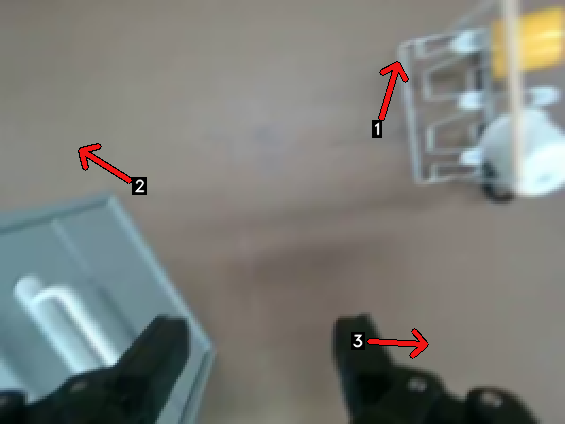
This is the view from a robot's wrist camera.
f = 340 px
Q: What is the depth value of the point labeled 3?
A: 63.9 cm
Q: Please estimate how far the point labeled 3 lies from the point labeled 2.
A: 70.3 cm
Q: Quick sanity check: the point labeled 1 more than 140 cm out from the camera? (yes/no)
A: No
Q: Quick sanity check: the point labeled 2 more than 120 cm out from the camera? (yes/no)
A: No
